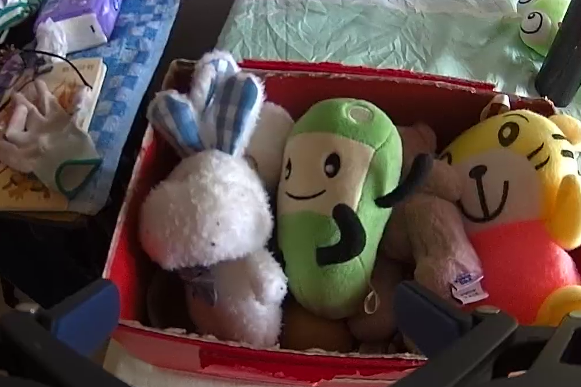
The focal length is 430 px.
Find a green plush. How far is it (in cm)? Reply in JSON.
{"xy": [340, 185], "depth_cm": 23.8}
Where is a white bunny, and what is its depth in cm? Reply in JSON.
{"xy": [206, 219], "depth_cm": 21.7}
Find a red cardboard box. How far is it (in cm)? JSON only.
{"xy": [449, 104], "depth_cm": 29.8}
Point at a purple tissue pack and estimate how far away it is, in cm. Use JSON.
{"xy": [85, 1], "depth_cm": 49.9}
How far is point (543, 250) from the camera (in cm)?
21.6
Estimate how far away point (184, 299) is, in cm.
28.3
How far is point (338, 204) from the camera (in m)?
0.220
